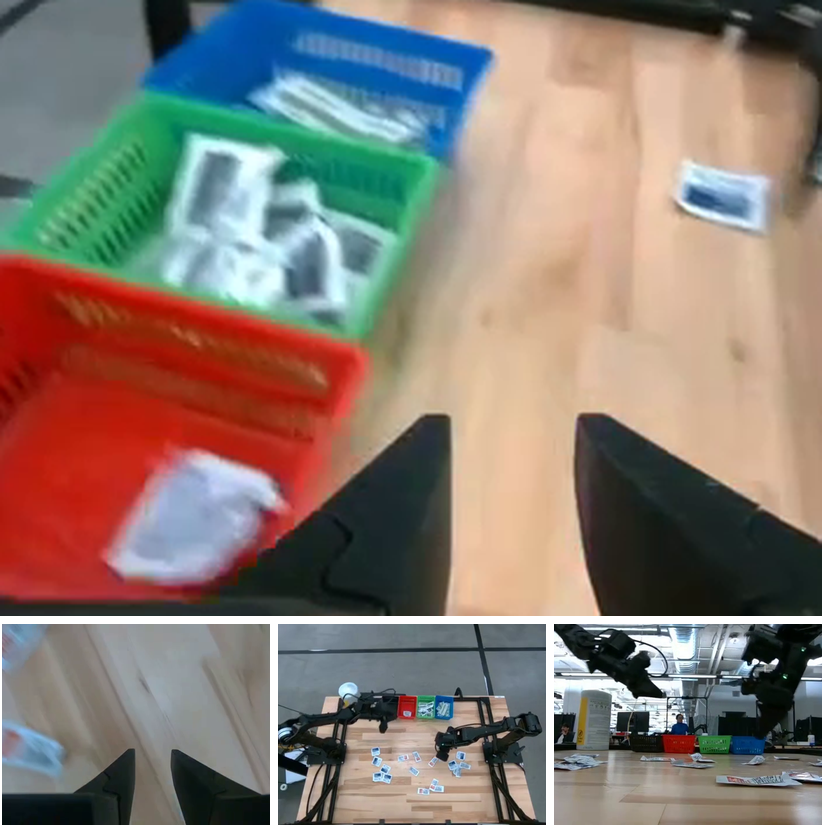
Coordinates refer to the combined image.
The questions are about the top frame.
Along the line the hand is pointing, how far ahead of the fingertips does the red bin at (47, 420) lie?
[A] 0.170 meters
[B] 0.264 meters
[A] 0.170 meters

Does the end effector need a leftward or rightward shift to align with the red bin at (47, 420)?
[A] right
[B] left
[B] left

